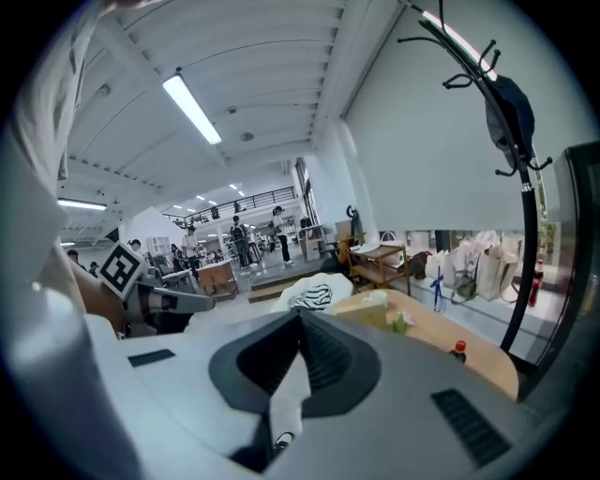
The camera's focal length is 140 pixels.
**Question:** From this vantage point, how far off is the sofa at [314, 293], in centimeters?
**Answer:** About 149.3 centimeters.

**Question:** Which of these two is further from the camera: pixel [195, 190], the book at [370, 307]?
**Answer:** Pixel [195, 190].

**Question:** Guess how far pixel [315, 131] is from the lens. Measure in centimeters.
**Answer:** About 227.7 centimeters.

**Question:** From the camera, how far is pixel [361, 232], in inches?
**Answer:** About 73.6 inches.

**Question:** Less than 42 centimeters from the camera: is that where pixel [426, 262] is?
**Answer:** No.

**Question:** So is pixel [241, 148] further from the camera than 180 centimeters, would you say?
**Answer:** Yes.

